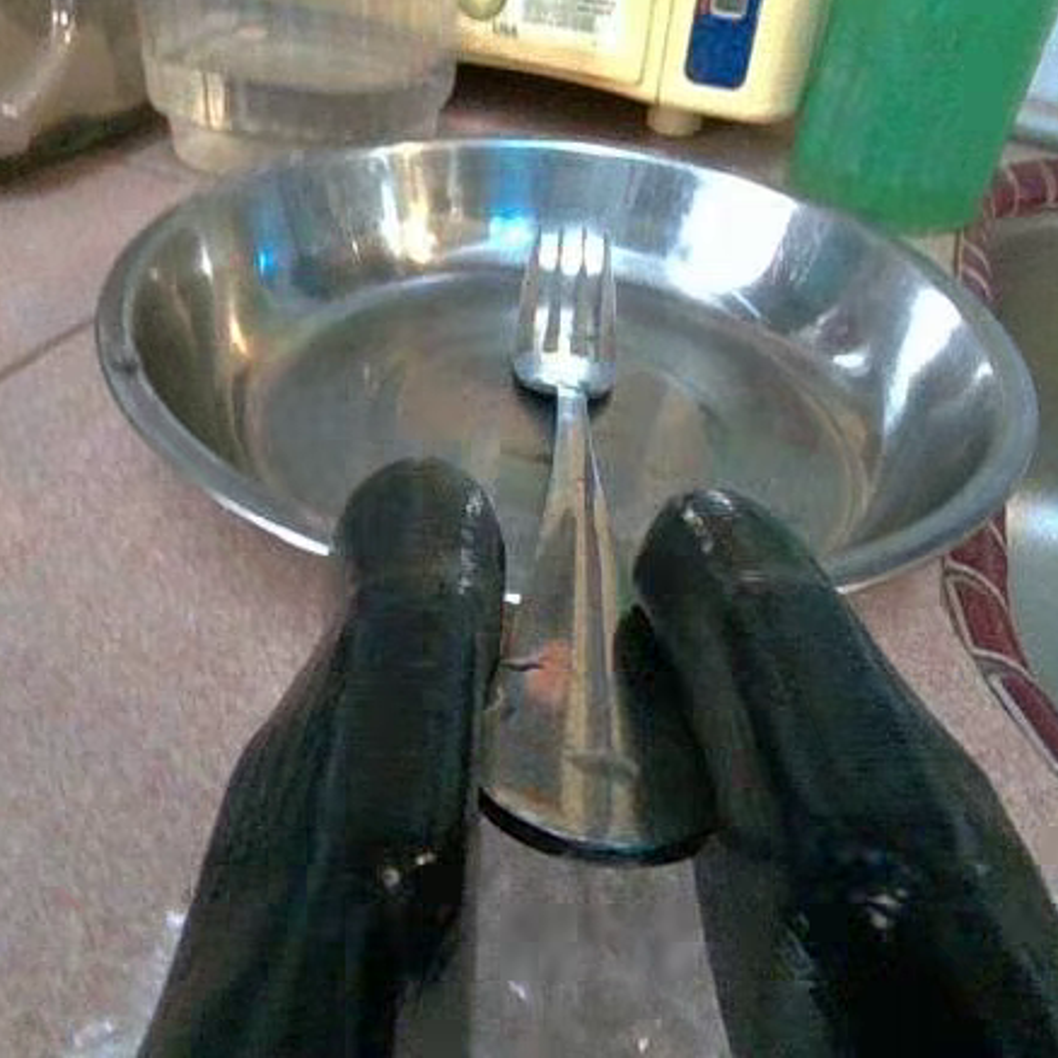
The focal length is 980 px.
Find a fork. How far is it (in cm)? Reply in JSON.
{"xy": [593, 774], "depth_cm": 8.2}
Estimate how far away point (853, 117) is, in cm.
27.7
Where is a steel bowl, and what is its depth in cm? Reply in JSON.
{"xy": [303, 327], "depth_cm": 20.1}
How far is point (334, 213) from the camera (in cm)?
21.4
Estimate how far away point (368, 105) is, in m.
0.274
